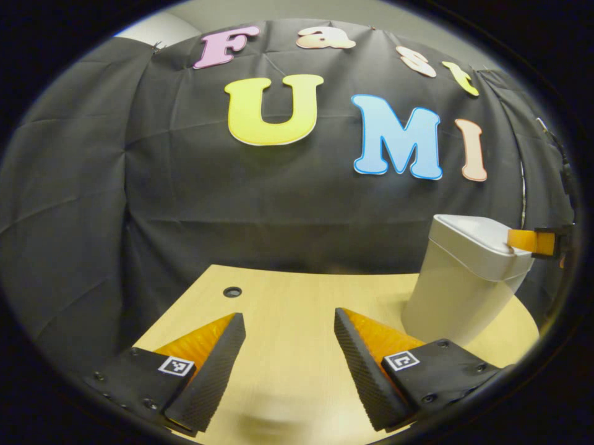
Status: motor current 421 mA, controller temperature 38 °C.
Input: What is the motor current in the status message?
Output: The motor current is 421 mA.
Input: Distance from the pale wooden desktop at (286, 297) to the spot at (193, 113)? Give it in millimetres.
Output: 808 millimetres
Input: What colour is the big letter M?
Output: Light blue
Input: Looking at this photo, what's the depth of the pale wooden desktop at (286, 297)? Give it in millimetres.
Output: 540 millimetres
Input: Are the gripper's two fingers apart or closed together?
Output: The two fingers are apart, with a gap between them.
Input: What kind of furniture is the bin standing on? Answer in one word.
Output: Table
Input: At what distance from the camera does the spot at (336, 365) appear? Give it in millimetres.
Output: 296 millimetres
